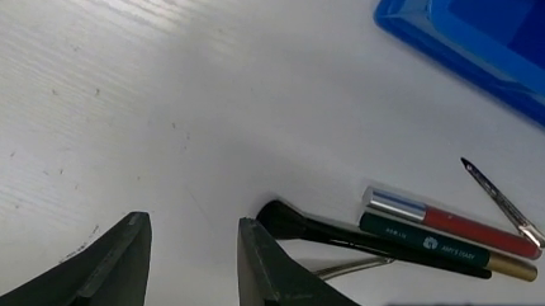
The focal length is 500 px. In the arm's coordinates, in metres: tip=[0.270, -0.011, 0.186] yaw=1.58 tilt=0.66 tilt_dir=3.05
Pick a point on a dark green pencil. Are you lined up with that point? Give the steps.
Dark green pencil: pixel (439, 245)
Where the gripper would land, going straight down: (182, 135)
Offset right in the image: about 0.172 m
Offset up in the image: about -0.075 m
Image right, in the arm's axes = (cos(yaw), sin(yaw)) = (cos(1.58), sin(1.58)) = (-0.009, 1.000)
Image up, in the arm's axes = (-sin(yaw), cos(yaw)) = (-1.000, -0.009)
Move = offset right * image right + offset up * image up = 0.172 * (-0.009, 1.000) + (-0.075) * (-1.000, -0.009) = (0.073, 0.173) m
New position = tip + move = (0.270, -0.011) + (0.073, 0.173) = (0.343, 0.162) m
Distance to move = sqrt(0.073^2 + 0.173^2) = 0.188 m
Lined up (within 0.02 m)? 0.188 >= 0.02, so no
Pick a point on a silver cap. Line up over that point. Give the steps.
Silver cap: pixel (394, 203)
Where the gripper would land, going straight down: (182, 135)
Offset right in the image: about 0.140 m
Offset up in the image: about -0.045 m
Image right, in the arm's axes = (cos(yaw), sin(yaw)) = (cos(1.58), sin(1.58)) = (-0.009, 1.000)
Image up, in the arm's axes = (-sin(yaw), cos(yaw)) = (-1.000, -0.009)
Move = offset right * image right + offset up * image up = 0.140 * (-0.009, 1.000) + (-0.045) * (-1.000, -0.009) = (0.044, 0.140) m
New position = tip + move = (0.270, -0.011) + (0.044, 0.140) = (0.314, 0.129) m
Distance to move = sqrt(0.044^2 + 0.140^2) = 0.147 m
Lined up before the move (within 0.02 m)? 0.147 >= 0.02, so no
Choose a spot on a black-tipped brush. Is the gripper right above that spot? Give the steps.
Black-tipped brush: pixel (312, 226)
Where the gripper would land, going straight down: (182, 135)
Offset right in the image: about 0.086 m
Offset up in the image: about -0.062 m
Image right, in the arm's axes = (cos(yaw), sin(yaw)) = (cos(1.58), sin(1.58)) = (-0.009, 1.000)
Image up, in the arm's axes = (-sin(yaw), cos(yaw)) = (-1.000, -0.009)
Move = offset right * image right + offset up * image up = 0.086 * (-0.009, 1.000) + (-0.062) * (-1.000, -0.009) = (0.061, 0.087) m
New position = tip + move = (0.270, -0.011) + (0.061, 0.087) = (0.331, 0.076) m
Distance to move = sqrt(0.061^2 + 0.087^2) = 0.106 m
Lined up (within 0.02 m)? 0.106 >= 0.02, so no
